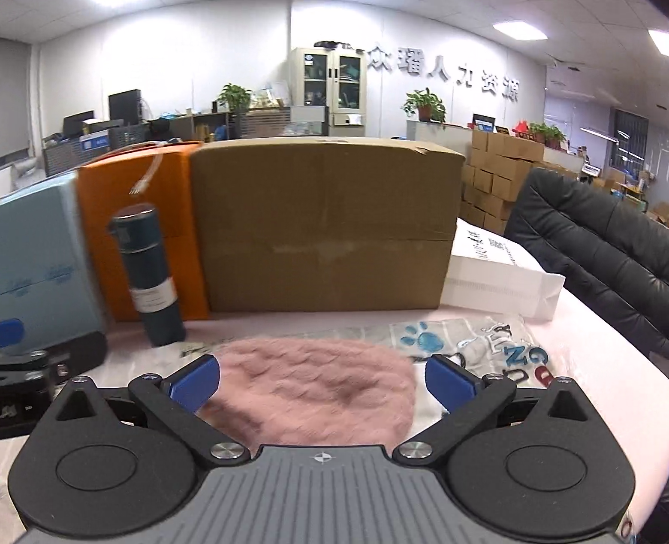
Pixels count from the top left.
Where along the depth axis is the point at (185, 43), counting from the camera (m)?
It's roughly 2.811 metres from the lens.
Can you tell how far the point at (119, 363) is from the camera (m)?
That's 0.395 metres.
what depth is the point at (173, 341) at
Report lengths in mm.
440 millimetres or so.
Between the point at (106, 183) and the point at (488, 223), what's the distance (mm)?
I get 2825 millimetres.
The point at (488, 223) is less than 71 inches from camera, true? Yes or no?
no
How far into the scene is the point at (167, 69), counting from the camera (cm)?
I'd estimate 288.9 centimetres.
